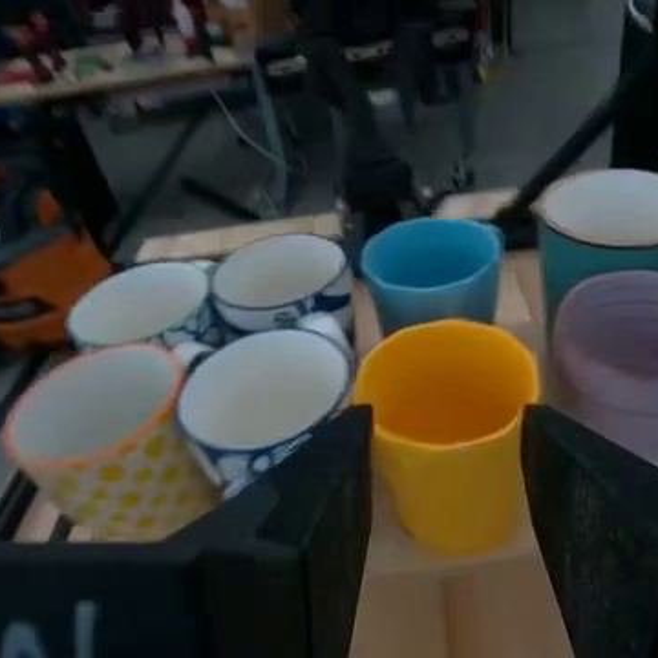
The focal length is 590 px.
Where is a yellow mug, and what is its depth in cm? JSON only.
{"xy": [446, 382], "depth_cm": 32.4}
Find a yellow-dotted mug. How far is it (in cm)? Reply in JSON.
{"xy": [94, 441], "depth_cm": 29.2}
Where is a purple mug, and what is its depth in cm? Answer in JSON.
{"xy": [646, 340], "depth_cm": 29.5}
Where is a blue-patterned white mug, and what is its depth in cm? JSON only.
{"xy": [147, 307], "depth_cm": 36.3}
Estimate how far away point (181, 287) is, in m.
0.376
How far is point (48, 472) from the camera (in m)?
0.269
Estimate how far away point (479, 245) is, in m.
0.400
